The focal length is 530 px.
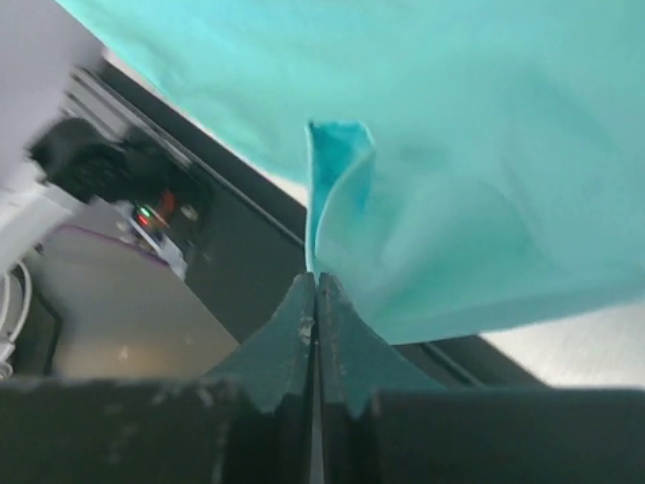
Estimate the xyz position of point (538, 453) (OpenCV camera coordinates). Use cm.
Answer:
(1.3, 1.2, 3.1)

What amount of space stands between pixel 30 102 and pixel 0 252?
387 mm

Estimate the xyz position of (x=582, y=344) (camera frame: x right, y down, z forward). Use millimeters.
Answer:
(176, 69, 358)

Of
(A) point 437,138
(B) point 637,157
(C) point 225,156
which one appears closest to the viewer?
(B) point 637,157

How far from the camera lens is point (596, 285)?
0.335 meters

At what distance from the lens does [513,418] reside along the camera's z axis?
3.2 centimetres

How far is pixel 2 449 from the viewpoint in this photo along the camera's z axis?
0.103 feet

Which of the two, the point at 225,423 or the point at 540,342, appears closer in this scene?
the point at 225,423

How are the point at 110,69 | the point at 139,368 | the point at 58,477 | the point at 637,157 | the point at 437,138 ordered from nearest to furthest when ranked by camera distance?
the point at 58,477 < the point at 637,157 < the point at 437,138 < the point at 139,368 < the point at 110,69

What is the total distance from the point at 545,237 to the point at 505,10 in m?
0.160

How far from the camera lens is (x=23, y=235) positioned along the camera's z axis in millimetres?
552

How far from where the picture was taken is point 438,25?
366 mm

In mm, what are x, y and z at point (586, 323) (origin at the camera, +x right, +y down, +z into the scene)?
(178, 55, 357)

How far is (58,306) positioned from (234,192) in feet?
1.405

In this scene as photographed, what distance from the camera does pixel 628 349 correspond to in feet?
1.118

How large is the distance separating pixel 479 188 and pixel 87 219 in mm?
630

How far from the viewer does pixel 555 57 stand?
0.346 meters

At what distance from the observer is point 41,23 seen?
2.456ft

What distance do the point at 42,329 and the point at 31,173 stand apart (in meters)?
0.370

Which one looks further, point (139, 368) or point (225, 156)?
point (139, 368)

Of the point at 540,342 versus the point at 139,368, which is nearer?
the point at 540,342

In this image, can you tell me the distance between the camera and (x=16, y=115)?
0.798m

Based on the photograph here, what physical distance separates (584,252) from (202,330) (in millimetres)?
419
